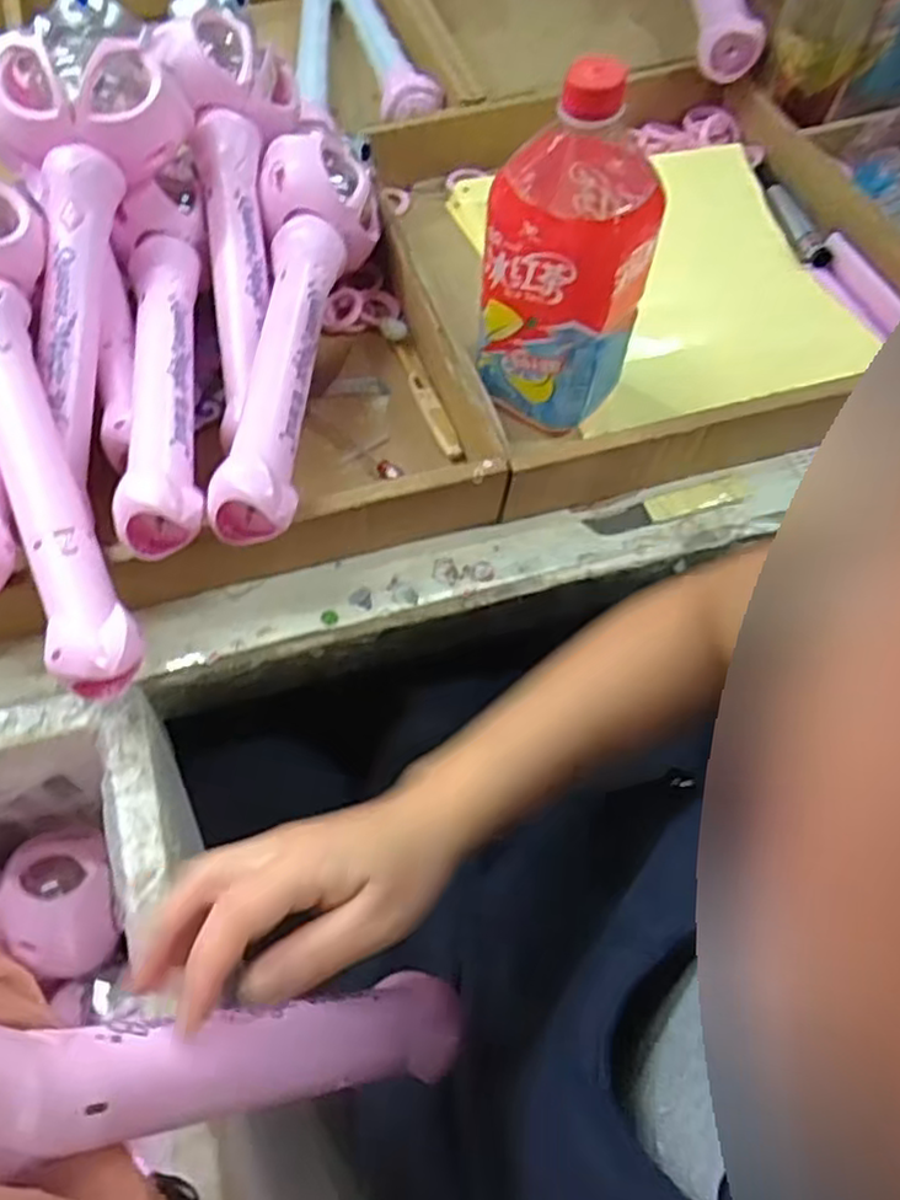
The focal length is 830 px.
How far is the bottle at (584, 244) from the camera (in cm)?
51.0
